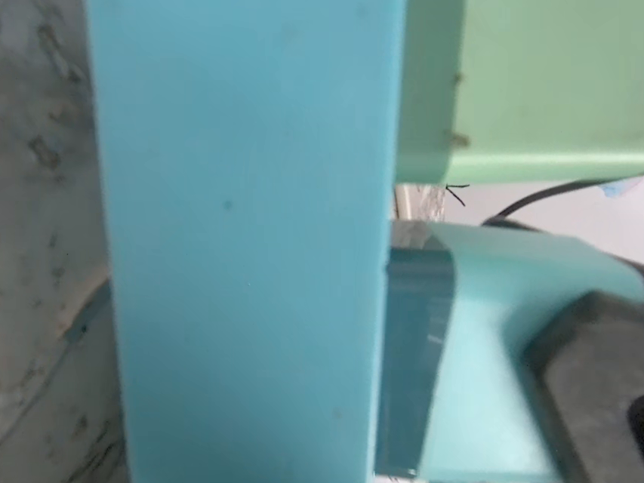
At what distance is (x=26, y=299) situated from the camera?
0.07m

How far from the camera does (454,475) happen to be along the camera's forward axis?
92mm

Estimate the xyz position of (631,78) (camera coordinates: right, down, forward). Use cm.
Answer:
(3.7, -1.9, 7.0)

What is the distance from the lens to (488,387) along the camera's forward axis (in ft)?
0.29

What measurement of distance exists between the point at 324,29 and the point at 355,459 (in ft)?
0.15

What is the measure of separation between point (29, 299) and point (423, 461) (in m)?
0.07

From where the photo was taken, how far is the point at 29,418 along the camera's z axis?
7.3 centimetres

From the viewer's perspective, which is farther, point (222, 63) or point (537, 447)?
point (537, 447)

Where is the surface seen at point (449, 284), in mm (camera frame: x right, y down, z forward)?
(19, 6, 84)

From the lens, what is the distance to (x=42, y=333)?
2.91 inches

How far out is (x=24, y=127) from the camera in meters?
0.07

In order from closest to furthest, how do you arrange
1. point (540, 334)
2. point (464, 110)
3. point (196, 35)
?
point (196, 35) → point (464, 110) → point (540, 334)

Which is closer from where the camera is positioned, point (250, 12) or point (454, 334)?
point (250, 12)

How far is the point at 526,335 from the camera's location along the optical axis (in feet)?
0.29

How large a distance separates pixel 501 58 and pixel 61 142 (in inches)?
2.46

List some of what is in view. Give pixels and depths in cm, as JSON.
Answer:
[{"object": "blue power strip", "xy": [237, 183], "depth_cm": 5.1}]

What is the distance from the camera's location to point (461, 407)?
89 millimetres
